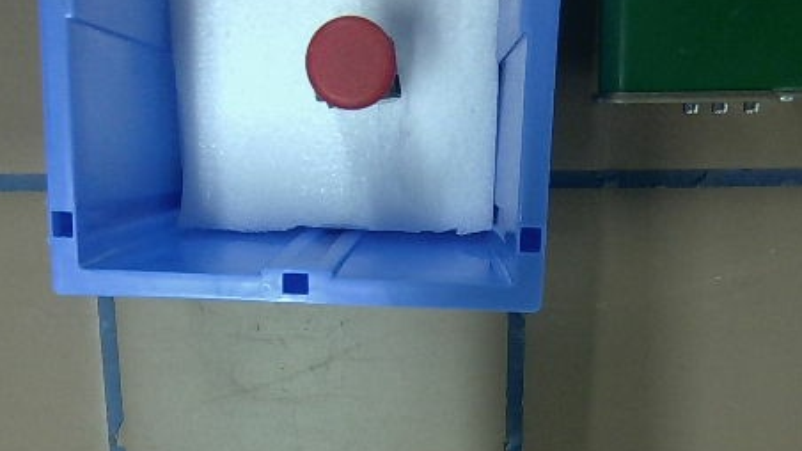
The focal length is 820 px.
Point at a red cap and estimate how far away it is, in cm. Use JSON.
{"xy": [350, 57], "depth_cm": 34.4}
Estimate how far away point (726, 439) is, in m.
0.488
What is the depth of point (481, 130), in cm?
42.3
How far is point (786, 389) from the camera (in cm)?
48.2
